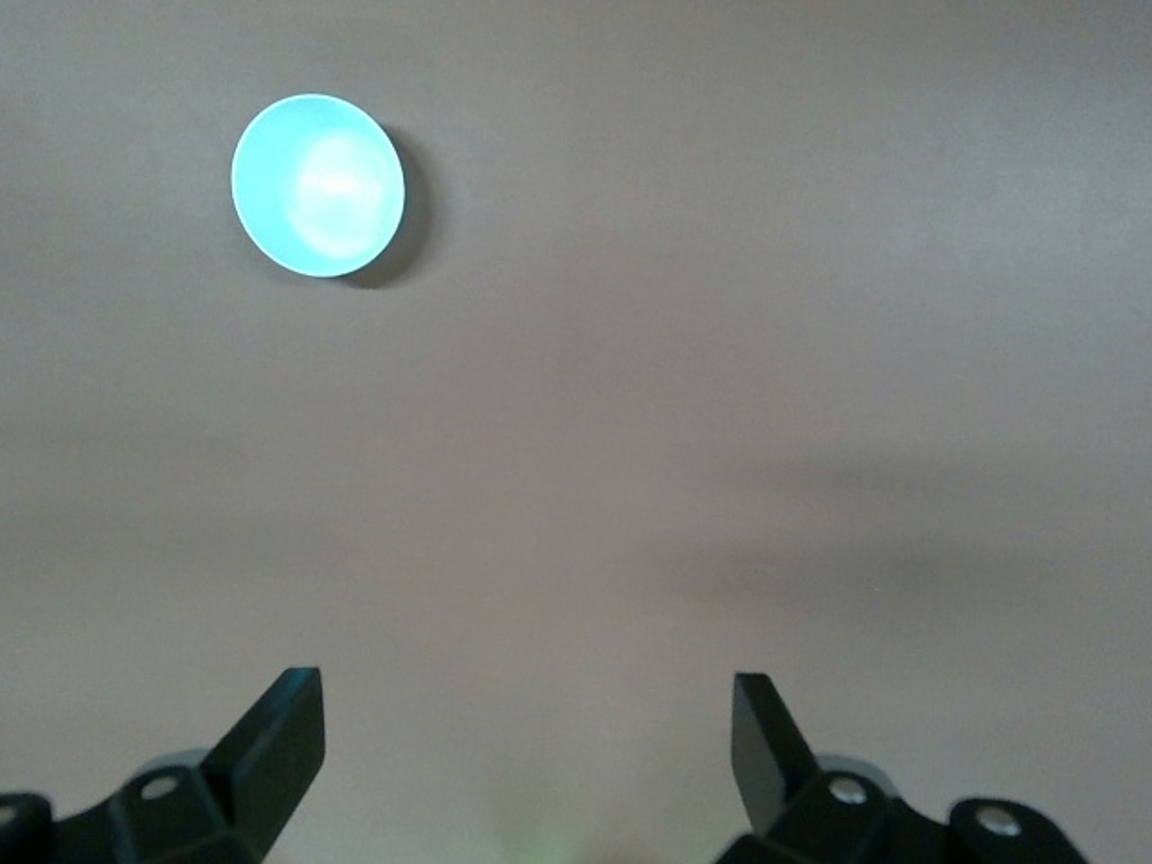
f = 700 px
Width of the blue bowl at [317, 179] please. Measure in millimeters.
121 mm

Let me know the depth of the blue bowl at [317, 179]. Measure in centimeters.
51.2 cm

